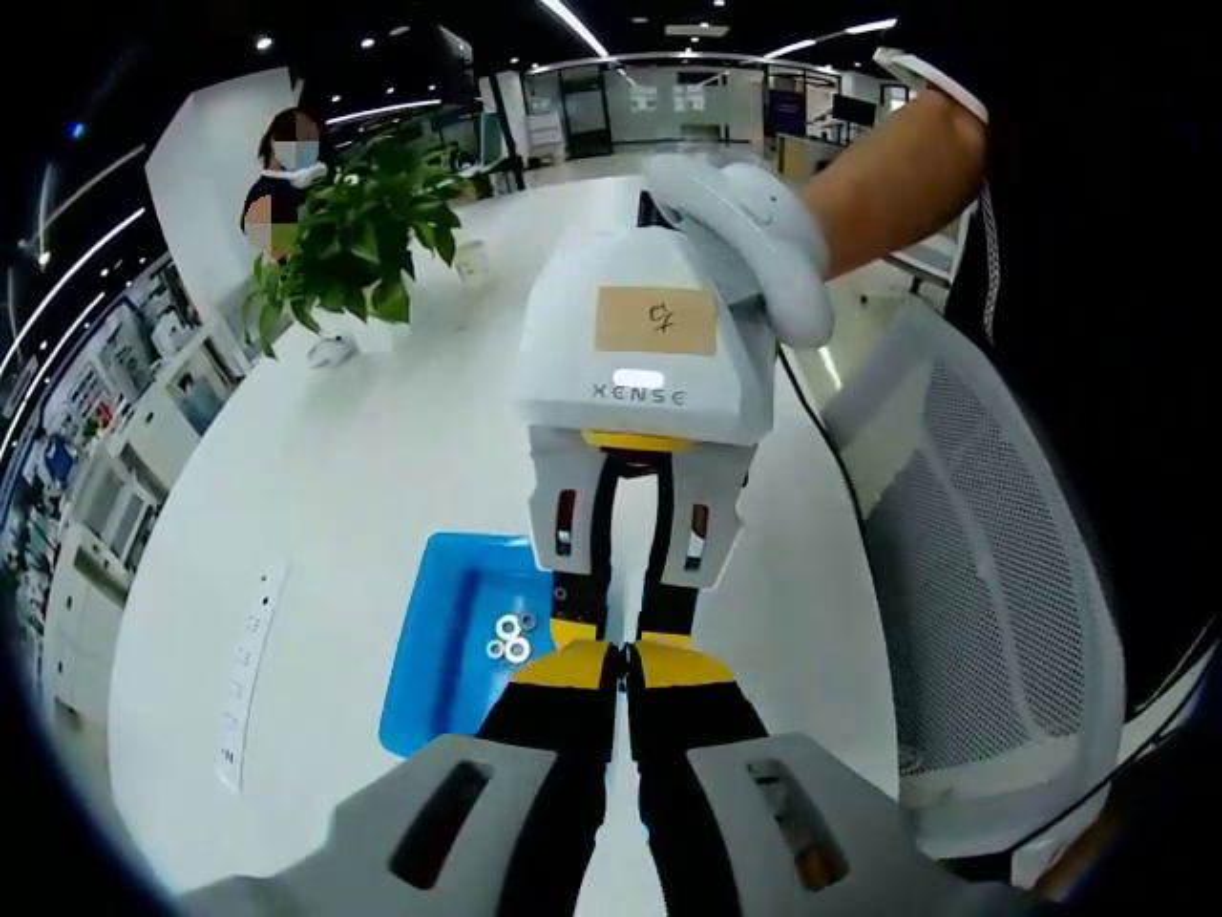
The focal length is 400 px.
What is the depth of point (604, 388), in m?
0.083
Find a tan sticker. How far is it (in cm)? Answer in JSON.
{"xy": [655, 319], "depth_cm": 8.1}
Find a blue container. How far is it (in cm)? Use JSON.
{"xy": [478, 577], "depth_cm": 30.4}
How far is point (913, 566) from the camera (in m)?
0.278
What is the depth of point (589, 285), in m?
0.084
